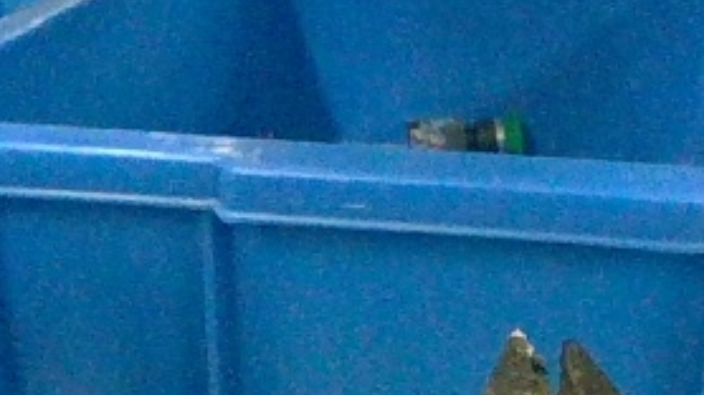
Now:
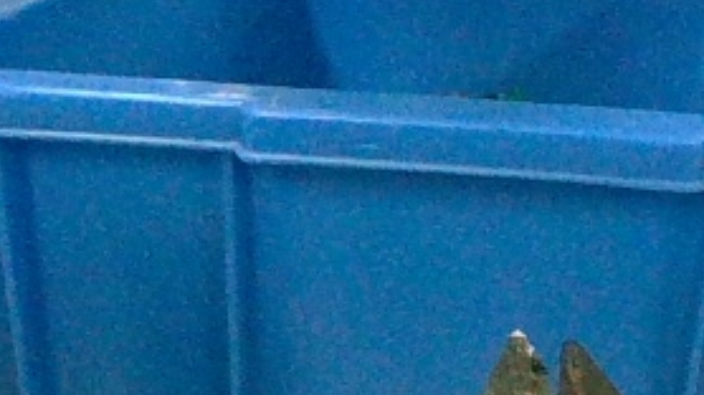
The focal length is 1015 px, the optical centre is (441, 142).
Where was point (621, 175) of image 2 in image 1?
[623, 238]
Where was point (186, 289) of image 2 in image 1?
[164, 351]
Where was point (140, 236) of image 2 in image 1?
[116, 296]
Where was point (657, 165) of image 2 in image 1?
[661, 227]
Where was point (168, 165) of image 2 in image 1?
[144, 224]
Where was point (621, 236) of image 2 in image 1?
[623, 298]
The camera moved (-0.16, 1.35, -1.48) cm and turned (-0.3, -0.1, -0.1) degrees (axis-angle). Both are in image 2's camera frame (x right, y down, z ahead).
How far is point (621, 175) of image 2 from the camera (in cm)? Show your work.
In image 1: (623, 238)
Lens distortion: small
Corrected for the turn = (623, 238) rotated by (0.3, 0.1, 0.1) degrees = (625, 233)
Parallax in y = 233 - 175 = 58 px
Pixels from centre = 233 - 142 = 91 px
Depth = (focal length * move down - pixels from centre * move ahead) / parallax = (1015 * 1.35 - 91 * (-1.48)) / 58 = (1370.25 - (-134.68)) / 58 = 1504.93 / 58 = 25.9 cm
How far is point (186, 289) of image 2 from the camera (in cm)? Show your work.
In image 1: (164, 351)
Lens distortion: small
Corrected for the turn = (164, 351) rotated by (0.3, 0.1, 0.1) degrees = (166, 345)
Parallax in y = 345 - 289 = 56 px
Pixels from centre = 345 - 142 = 203 px
Depth = (focal length * move down - pixels from centre * move ahead) / parallax = (1015 * 1.35 - 203 * (-1.48)) / 56 = (1370.25 - (-300.44)) / 56 = 1670.69 / 56 = 29.8 cm
